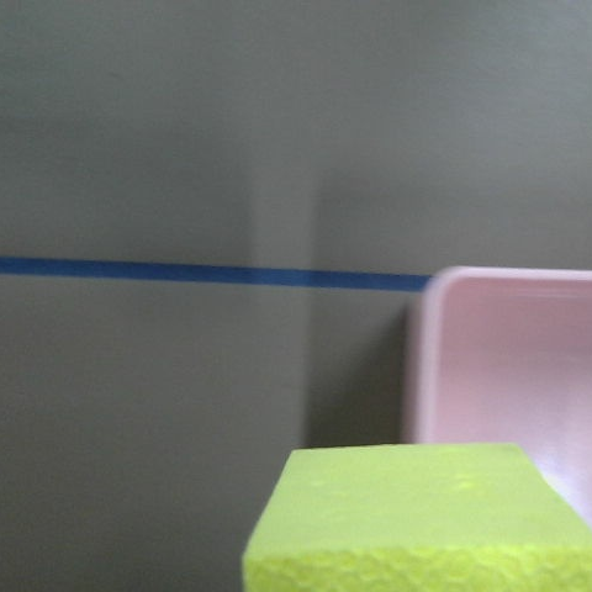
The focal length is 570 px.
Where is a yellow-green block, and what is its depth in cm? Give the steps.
Location: (407, 517)
Opposite edges: (260, 518), (580, 518)
Size in pixels = 580 - 260 = 320 px
Real size ≈ 5.7 cm
Distance = focal length * real size / size in pixels = 570 * 5.7 / 320 = 10.2 cm
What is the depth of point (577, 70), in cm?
34.8
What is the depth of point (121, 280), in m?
0.33
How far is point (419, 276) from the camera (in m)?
0.34
